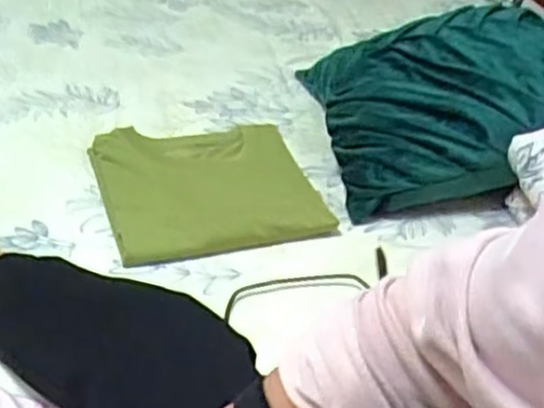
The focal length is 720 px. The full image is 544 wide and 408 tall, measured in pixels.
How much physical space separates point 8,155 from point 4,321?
416mm

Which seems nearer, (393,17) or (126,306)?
(126,306)

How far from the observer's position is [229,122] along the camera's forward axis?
1129 mm

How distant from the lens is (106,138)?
1.03 meters

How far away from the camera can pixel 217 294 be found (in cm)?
81.3

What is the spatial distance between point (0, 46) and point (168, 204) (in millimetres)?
623

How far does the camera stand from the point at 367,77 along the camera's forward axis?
1082mm

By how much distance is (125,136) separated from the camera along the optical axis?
105.5 centimetres

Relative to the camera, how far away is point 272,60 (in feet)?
4.64

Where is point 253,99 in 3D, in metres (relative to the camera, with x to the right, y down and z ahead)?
(-0.031, -0.180, 1.245)

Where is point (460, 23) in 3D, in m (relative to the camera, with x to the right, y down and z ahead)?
(0.299, -0.286, 1.145)

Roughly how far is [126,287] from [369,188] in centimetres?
40.8

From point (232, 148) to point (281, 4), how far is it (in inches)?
26.71

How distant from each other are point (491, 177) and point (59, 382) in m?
0.64

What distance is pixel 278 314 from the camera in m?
0.82

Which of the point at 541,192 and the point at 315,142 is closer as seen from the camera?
the point at 541,192

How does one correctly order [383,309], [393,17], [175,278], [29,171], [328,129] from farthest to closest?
[393,17] > [328,129] > [29,171] > [175,278] > [383,309]

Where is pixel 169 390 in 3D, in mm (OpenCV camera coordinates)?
(-78, 141, 550)

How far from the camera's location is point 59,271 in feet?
2.25

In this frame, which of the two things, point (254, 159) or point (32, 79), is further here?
point (32, 79)

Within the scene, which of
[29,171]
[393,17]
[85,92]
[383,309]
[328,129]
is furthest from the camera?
[393,17]

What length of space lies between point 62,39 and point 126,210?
60.8cm

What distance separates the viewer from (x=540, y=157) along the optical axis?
2.948 ft
